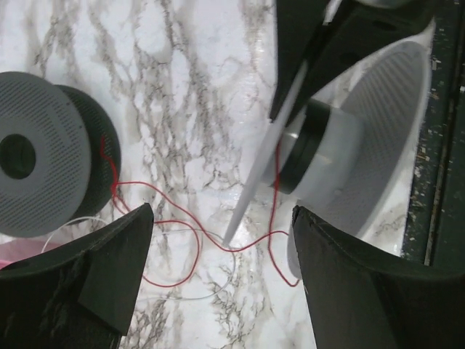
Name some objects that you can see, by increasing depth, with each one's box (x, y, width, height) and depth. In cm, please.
1. gray plastic spool: [291, 41, 140, 197]; 18.2 cm
2. gray plastic spool: [0, 72, 121, 166]; 33.3 cm
3. pink object: [0, 238, 60, 31]; 38.0 cm

